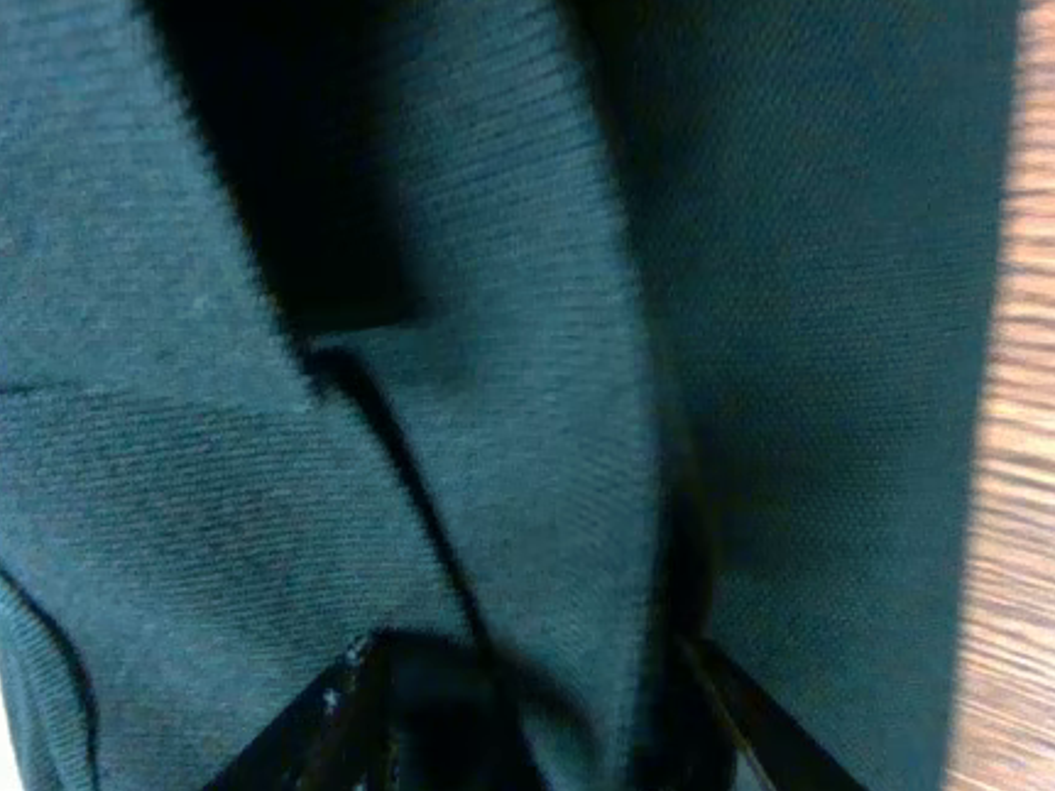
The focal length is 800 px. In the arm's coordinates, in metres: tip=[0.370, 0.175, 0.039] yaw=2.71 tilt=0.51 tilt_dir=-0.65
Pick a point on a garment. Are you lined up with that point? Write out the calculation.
Garment: pixel (640, 148)
Going straight down, the gripper lands at: (567, 649)
Gap right in the picture ≈ -0.005 m (measured parallel to the ground, though from here the point appears right of the landing spot)
Gap up in the picture ≈ 0.059 m
Picture right, in the arm's axes = (cos(yaw), sin(yaw)) = (cos(2.71), sin(2.71)) = (-0.908, 0.418)
Picture up, in the arm's axes = (-sin(yaw), cos(yaw)) = (-0.418, -0.908)
Move = gap right · picture right + gap up · picture up = -0.005 · (-0.908, 0.418) + 0.059 · (-0.418, -0.908) = (-0.020, -0.056) m
New position = tip + move = (0.370, 0.175) + (-0.020, -0.056) = (0.350, 0.119) m
Distance to move = √((-0.020)² + (-0.056)²) = 0.059 m
Lined up (within 0.02 m)? 0.059 ≥ 0.02, so no
